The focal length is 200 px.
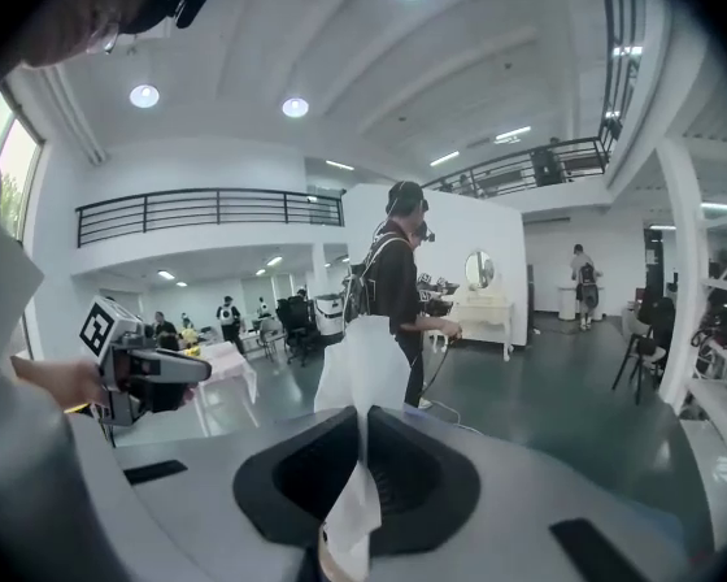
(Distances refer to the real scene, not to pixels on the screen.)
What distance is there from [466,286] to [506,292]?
2.030 feet

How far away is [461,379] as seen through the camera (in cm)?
201.2

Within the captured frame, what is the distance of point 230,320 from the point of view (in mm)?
3839

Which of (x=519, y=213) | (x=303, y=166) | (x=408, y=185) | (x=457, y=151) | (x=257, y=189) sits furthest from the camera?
(x=457, y=151)

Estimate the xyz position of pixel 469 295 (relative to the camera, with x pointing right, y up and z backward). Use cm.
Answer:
(166.4, -5.3, -284.4)

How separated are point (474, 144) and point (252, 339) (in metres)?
8.541

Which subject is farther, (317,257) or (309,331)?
(317,257)

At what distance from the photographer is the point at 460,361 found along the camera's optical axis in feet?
8.122

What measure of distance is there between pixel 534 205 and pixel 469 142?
13.126ft

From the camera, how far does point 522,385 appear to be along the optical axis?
1621 millimetres

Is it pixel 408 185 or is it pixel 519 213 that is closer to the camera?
pixel 408 185

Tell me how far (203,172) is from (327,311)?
3920mm

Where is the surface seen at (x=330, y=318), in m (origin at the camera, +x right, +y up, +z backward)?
(-0.665, -0.557, -3.840)

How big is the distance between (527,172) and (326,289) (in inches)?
207.08

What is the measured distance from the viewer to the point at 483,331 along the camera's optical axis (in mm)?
2732

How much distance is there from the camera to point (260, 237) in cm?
362.9

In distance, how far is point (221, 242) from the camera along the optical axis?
3.158 metres

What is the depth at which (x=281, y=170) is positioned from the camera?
4.083 m

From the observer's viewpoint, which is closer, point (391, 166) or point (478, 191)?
point (478, 191)

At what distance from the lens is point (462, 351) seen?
2.772 meters

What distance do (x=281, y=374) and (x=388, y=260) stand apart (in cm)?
273.3

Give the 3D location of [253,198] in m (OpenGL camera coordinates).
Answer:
(-2.313, 2.001, -3.668)

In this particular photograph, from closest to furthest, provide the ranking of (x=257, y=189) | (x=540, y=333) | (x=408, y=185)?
1. (x=408, y=185)
2. (x=540, y=333)
3. (x=257, y=189)
